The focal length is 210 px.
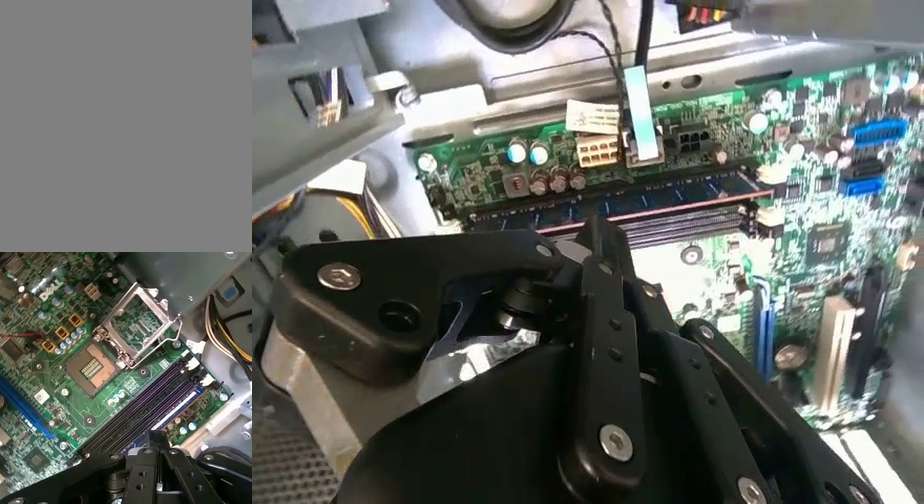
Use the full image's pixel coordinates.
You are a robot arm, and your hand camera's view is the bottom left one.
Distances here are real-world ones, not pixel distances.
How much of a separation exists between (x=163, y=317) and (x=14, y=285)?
0.148 m

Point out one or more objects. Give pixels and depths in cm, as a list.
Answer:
- empty processor socket (92, 364): 21.1 cm
- ram (178, 407): 18.3 cm

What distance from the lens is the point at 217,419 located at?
213 millimetres

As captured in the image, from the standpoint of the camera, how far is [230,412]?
20.8 centimetres

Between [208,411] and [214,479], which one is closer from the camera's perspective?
[214,479]

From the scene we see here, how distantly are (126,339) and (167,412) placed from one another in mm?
83

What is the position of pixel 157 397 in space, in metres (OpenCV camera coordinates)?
(0.031, 0.019, 0.203)

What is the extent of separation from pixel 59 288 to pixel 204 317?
0.473 ft

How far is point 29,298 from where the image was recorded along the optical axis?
0.211 metres

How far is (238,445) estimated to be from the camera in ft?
0.719

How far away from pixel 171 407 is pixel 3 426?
0.575ft

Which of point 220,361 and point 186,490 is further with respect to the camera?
point 220,361

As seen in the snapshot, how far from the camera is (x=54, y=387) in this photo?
21.7 cm

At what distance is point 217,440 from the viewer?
0.221 meters

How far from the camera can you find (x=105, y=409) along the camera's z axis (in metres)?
0.214

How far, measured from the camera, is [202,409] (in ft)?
0.676

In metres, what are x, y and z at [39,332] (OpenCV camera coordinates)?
(-0.086, -0.046, 0.213)
